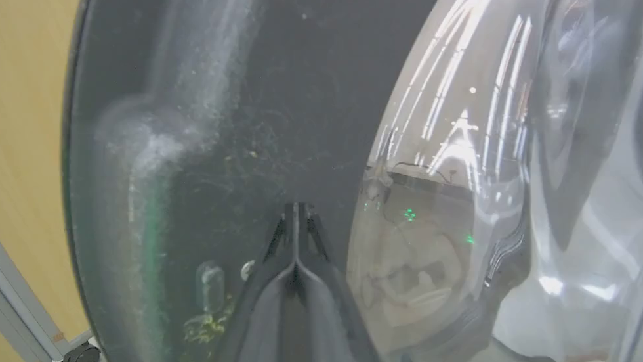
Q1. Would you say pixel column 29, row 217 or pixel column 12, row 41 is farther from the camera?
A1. pixel column 29, row 217

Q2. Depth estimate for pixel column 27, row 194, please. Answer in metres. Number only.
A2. 0.450

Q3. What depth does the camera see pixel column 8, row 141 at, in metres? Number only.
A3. 0.414

